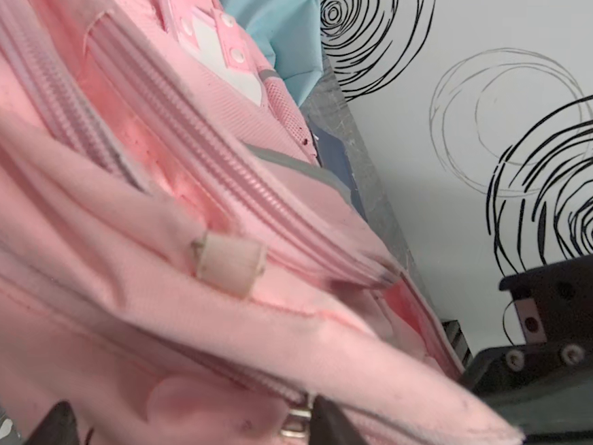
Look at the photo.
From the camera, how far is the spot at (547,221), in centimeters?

73.6 cm.

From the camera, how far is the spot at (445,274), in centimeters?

80.8 cm.

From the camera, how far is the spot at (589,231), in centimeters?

71.9 cm.

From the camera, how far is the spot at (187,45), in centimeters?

29.7 cm.

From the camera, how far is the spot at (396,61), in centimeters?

77.6 cm.

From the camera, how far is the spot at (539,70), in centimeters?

70.1 cm.

